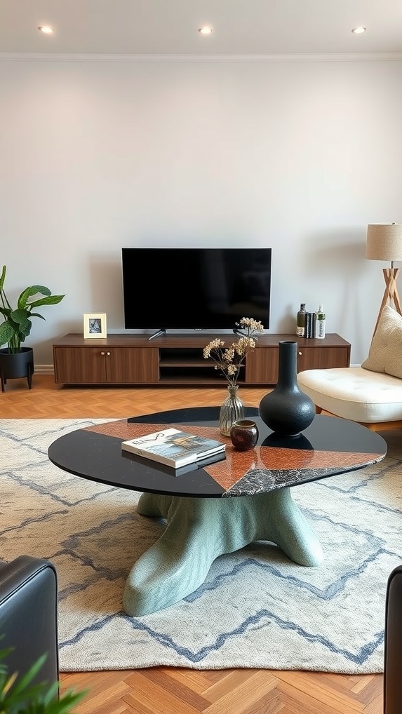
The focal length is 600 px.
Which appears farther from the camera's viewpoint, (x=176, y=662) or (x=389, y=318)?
(x=389, y=318)

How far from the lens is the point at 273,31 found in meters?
4.51

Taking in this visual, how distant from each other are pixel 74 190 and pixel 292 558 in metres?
4.00

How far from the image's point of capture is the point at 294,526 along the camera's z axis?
7.39ft

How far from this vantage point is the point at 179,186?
523 cm

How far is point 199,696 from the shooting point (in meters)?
1.61

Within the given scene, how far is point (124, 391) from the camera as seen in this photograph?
5046mm

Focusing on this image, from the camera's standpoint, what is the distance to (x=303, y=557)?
2236 mm

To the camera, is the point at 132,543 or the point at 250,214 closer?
the point at 132,543

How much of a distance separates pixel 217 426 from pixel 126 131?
3.46 metres

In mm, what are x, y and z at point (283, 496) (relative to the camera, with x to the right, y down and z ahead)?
(314, 535, 2281)

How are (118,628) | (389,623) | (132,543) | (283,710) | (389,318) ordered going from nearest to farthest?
(389,623) < (283,710) < (118,628) < (132,543) < (389,318)

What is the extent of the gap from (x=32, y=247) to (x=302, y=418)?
3.69 m

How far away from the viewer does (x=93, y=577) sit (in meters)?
2.15

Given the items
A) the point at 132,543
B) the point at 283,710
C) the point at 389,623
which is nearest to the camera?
the point at 389,623

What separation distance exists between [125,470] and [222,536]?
0.49m

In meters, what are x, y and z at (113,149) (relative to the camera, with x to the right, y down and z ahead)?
(-0.76, -1.80, 5.19)

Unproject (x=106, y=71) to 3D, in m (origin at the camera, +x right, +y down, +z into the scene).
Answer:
(-0.80, -2.43, 5.06)

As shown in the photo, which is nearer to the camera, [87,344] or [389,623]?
[389,623]

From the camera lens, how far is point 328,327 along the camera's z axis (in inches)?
216

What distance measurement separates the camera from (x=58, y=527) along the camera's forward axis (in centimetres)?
255

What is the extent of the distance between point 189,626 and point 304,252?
3997mm

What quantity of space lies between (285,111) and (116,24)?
158 cm
